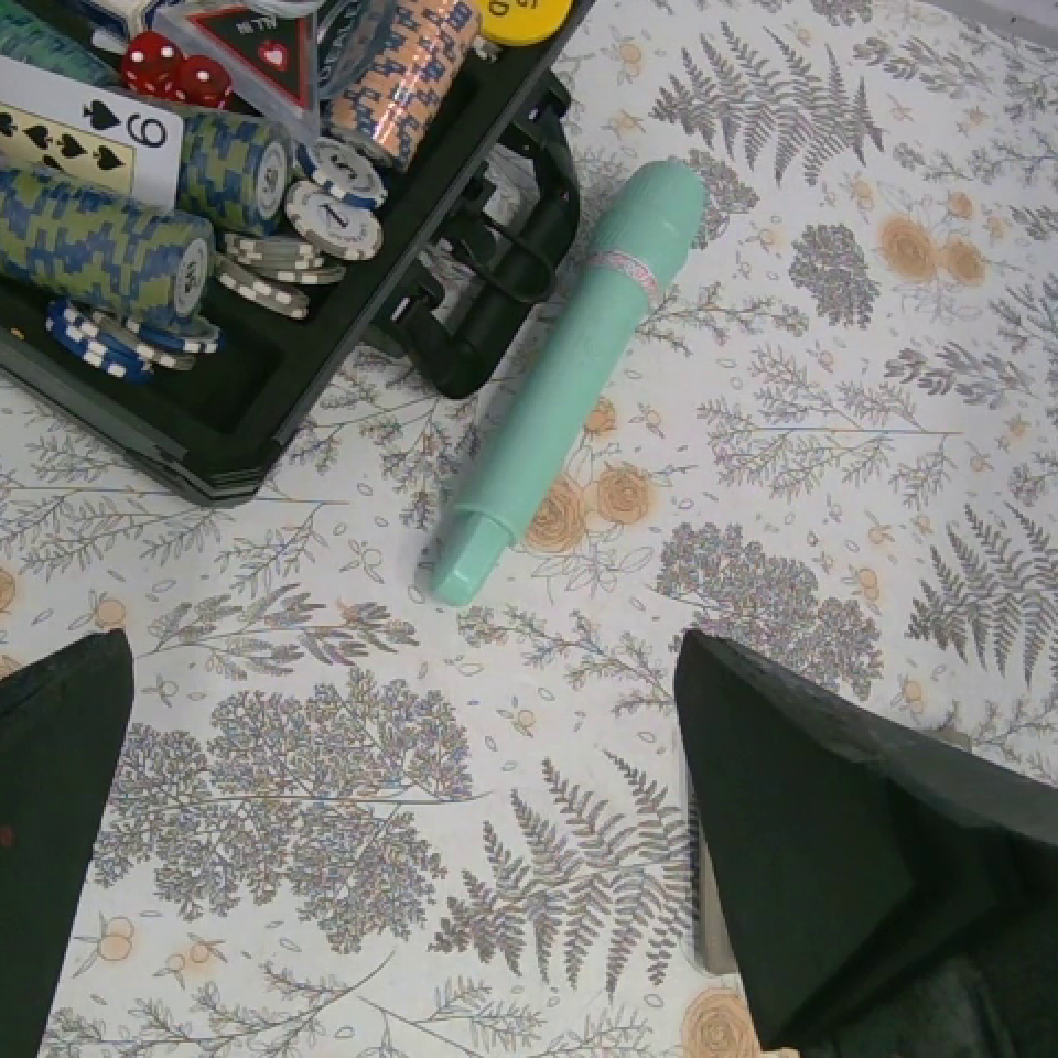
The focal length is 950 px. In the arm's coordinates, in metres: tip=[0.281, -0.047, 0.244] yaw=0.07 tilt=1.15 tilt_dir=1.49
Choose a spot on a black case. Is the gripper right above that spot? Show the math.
Black case: pixel (201, 428)
Going straight down, the gripper lands at: (226, 733)
Gap right in the picture ≈ -0.020 m
Gap up in the picture ≈ 0.102 m
Picture right, in the arm's axes = (cos(yaw), sin(yaw)) = (cos(0.07), sin(0.07)) = (0.998, 0.070)
Picture up, in the arm's axes = (-sin(yaw), cos(yaw)) = (-0.070, 0.998)
Move = gap right × picture right + gap up × picture up = -0.020 × (0.998, 0.070) + 0.102 × (-0.070, 0.998) = (-0.027, 0.100) m
Target = tip + move = (0.281, -0.047) + (-0.027, 0.100) = (0.254, 0.053) m
Length of the move = √((-0.027)² + 0.100²) = 0.104 m
Lined up (within 0.02 m)? 0.104 ≥ 0.02, so no
